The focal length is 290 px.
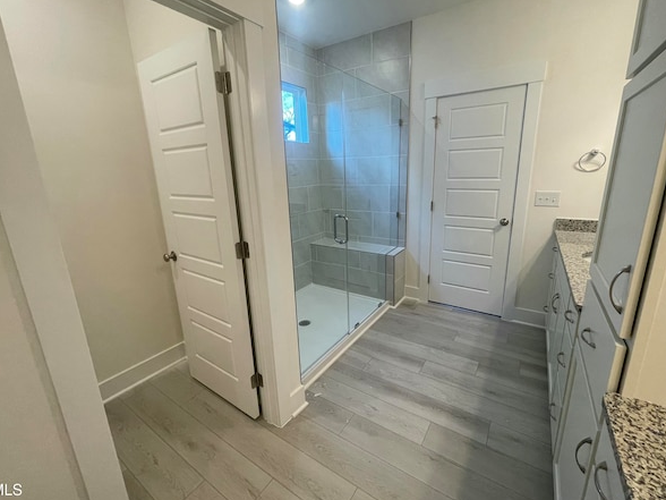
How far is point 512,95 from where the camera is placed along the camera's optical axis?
2.32 meters

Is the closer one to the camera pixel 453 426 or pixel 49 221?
pixel 49 221

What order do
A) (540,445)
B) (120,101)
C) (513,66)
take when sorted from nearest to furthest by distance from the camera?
(540,445)
(120,101)
(513,66)

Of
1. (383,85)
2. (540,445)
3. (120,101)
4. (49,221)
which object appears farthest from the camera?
(383,85)

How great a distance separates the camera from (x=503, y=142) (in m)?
2.44

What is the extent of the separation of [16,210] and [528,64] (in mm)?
3094

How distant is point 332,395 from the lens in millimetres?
1988

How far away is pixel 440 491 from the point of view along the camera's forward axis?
136 centimetres

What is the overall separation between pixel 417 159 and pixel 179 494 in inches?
119

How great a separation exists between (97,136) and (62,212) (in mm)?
510

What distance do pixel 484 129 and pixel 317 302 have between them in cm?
236

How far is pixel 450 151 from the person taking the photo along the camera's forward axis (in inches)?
106

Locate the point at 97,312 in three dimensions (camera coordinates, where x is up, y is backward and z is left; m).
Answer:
(-0.41, -1.97, 1.54)

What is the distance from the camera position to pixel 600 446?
2.28ft

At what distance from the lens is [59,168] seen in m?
1.72

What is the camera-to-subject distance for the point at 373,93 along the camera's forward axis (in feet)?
9.68

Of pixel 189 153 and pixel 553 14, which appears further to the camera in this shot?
pixel 553 14

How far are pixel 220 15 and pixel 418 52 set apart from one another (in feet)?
7.09

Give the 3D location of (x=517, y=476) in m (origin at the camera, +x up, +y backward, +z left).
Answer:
(-1.10, -1.39, -0.90)

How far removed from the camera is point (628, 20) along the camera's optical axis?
73.5 inches

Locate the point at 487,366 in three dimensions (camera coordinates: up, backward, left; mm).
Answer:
(-885, -2170, -1186)

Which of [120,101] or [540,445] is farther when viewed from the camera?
[120,101]

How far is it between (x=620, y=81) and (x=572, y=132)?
1.31 feet
